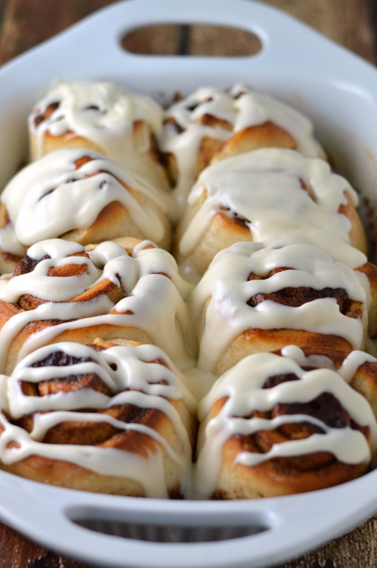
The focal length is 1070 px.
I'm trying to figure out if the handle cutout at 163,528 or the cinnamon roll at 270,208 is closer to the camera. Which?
the handle cutout
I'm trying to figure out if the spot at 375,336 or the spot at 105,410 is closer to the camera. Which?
the spot at 105,410
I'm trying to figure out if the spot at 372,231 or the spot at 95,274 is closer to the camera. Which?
the spot at 95,274
